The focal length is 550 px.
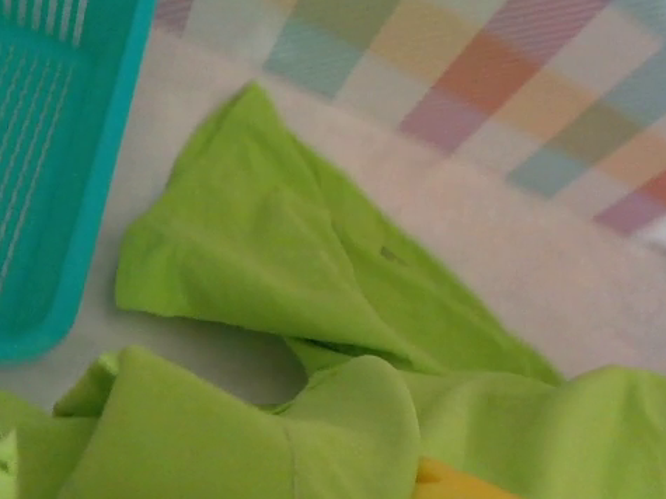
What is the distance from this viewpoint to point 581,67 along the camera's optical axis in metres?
0.589

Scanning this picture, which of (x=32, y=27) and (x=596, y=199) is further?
(x=596, y=199)

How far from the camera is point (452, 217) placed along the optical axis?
661mm

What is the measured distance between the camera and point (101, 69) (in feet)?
1.507

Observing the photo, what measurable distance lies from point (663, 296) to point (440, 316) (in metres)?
0.473

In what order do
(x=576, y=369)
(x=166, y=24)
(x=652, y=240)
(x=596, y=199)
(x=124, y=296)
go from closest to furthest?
(x=124, y=296)
(x=166, y=24)
(x=576, y=369)
(x=596, y=199)
(x=652, y=240)

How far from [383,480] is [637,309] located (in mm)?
814

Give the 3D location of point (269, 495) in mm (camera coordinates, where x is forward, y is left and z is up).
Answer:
(58, 7, -26)

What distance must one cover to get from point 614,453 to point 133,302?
34.8 cm

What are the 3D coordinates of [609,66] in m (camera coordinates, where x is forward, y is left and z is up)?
(0.585, -0.300, 0.199)

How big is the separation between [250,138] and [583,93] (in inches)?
14.97

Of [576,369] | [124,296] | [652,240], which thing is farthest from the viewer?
[652,240]

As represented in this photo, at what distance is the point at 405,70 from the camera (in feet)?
2.007

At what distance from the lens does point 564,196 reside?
77.1 cm

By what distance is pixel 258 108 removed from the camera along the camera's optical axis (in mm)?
575

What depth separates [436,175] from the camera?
68.1 cm

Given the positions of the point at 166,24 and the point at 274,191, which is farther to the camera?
the point at 166,24

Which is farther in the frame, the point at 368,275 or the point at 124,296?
the point at 368,275

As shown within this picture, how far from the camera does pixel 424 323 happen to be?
549 mm

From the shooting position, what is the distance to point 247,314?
42.9 centimetres

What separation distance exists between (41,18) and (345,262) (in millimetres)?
335

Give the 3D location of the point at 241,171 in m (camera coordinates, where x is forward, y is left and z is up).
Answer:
(0.536, 0.086, 0.074)

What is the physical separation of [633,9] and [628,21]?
14 millimetres
